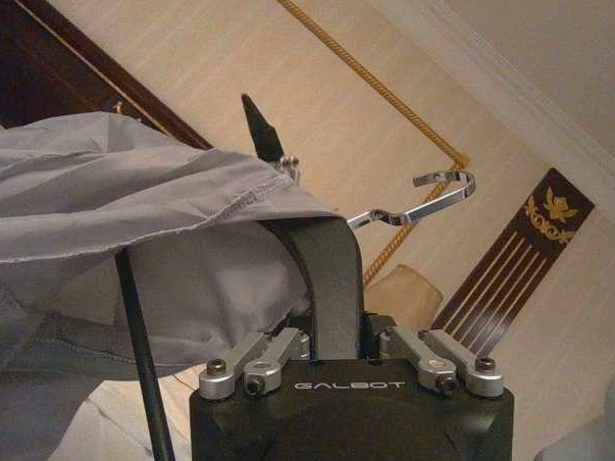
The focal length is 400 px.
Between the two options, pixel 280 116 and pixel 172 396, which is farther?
pixel 280 116

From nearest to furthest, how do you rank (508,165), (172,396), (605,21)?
(172,396) < (605,21) < (508,165)

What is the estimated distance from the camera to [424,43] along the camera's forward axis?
203.5 centimetres

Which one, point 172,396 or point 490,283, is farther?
point 490,283

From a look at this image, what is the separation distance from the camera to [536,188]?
2012 mm

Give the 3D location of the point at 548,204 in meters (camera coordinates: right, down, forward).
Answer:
(1.221, -0.132, 2.008)

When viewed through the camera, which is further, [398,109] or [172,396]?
[398,109]

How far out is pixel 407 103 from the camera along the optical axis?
199.9 cm

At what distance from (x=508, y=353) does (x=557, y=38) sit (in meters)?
1.467

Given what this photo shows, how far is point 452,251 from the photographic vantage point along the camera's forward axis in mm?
1928

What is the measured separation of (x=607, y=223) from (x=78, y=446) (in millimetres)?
2431

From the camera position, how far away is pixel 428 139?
1.987 meters

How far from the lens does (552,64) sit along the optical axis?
1.877 meters

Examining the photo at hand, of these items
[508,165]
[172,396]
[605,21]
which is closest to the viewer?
[172,396]

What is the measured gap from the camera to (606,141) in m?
1.990

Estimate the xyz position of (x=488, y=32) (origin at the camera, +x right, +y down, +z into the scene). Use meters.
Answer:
(0.893, -0.982, 1.965)

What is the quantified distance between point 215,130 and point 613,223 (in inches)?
81.70

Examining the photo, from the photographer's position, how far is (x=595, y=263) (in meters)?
2.013

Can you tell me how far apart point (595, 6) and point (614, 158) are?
819 mm

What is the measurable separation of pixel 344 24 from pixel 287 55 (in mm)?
342

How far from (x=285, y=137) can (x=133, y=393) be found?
1.428 metres

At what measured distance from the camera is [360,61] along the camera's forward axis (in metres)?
1.995

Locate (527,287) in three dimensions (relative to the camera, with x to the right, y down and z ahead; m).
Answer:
(1.081, 0.278, 1.943)
